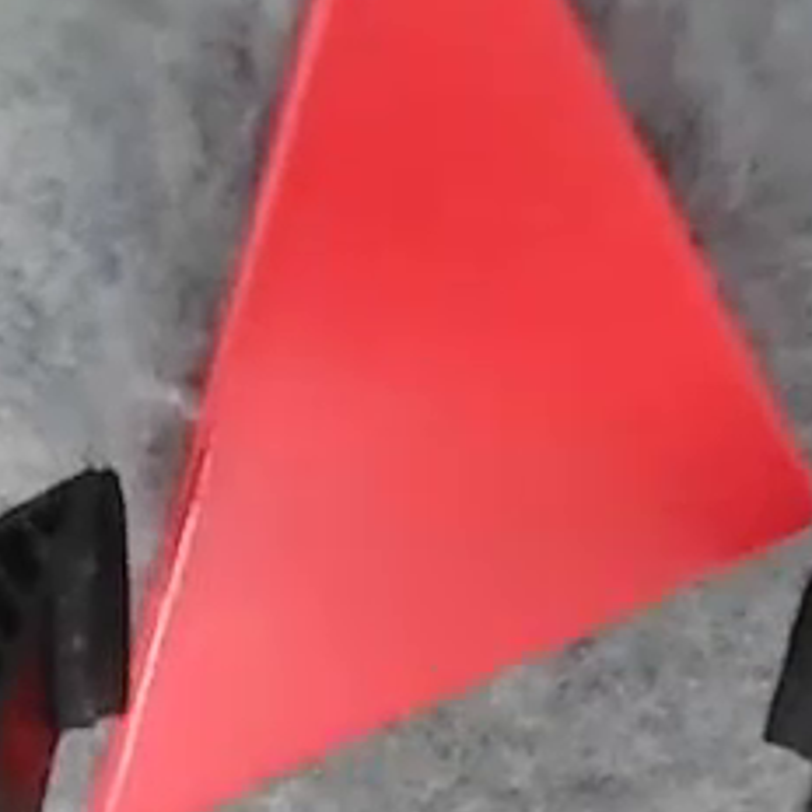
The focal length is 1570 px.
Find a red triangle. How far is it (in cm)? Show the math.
Position in the image: (488, 421)
Edges: (234, 277), (785, 427)
Apparent size = sqrt((785 - 234)**2 + (427 - 277)**2) = 571 px
Physical size ~ 4.3 cm
Distance from the camera = focal length * physical size / apparent size = 1570 * 4.3 / 571 = 11.8 cm
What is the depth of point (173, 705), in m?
0.126
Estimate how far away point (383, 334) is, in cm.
11.5
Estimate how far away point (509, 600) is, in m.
0.122
